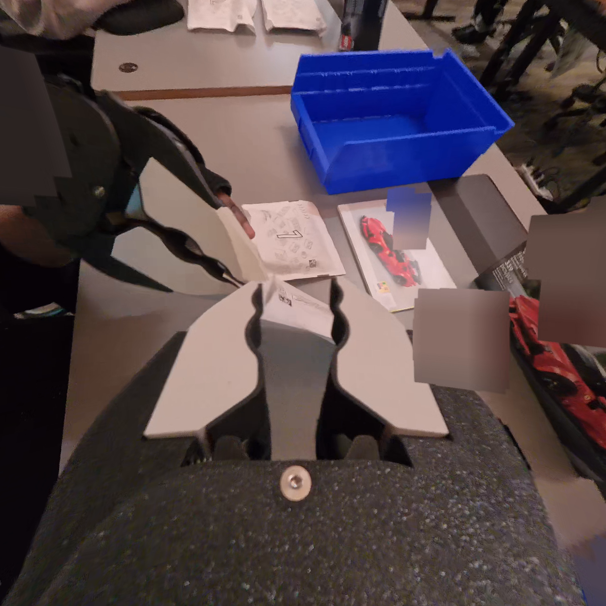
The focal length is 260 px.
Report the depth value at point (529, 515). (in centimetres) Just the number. 4.9
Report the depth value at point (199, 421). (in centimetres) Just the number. 6.4
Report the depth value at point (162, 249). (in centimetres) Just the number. 14.9
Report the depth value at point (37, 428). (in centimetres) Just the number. 25.9
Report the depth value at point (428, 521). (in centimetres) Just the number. 4.5
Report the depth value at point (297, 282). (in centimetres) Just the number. 37.2
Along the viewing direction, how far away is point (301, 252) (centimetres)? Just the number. 36.5
